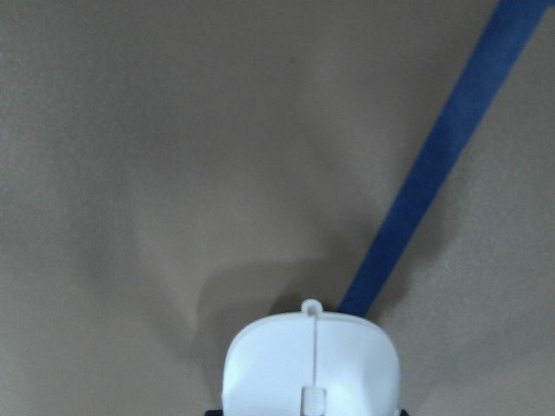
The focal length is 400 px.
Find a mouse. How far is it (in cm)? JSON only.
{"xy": [310, 361], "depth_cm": 12.2}
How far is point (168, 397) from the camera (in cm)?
17.3
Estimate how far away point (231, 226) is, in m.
0.12
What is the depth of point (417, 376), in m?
0.16
